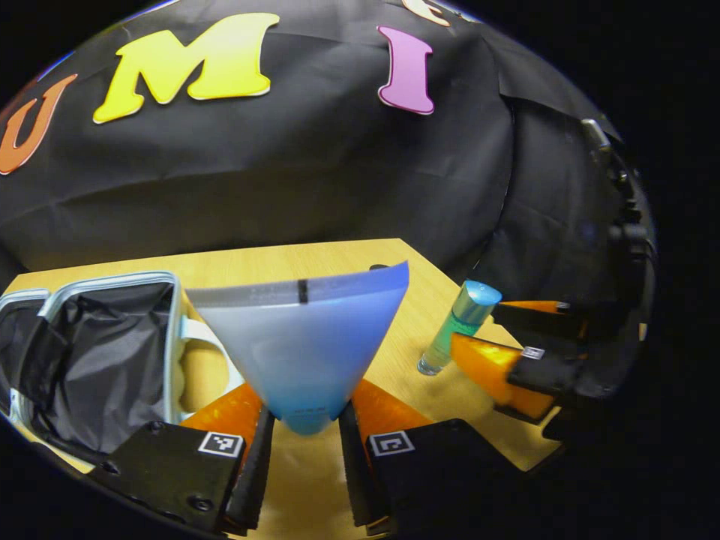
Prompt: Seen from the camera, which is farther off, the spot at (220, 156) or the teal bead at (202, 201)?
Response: No teal bead visible

Prompt: Please tell me the depth of the spot at (442, 196) as seen from the camera. Measure in cm. Just the number.
Response: 58.5

Prompt: Distance between the spot at (479, 276) and the spot at (112, 285) please
Measure in cm. Just the number.
Response: 84.0

Prompt: Distance of the pale blue tube at (304, 341) from the lens (cm)? Just the number.
Response: 5.7

Prompt: Locate a slim green bottle and estimate the distance from the camera (cm).
Response: (459, 326), 21.9 centimeters

Prompt: Point to the wooden table, then give the depth in cm.
Response: (282, 263), 42.1 centimeters

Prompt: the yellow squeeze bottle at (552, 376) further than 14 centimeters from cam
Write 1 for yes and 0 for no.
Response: Not in frame

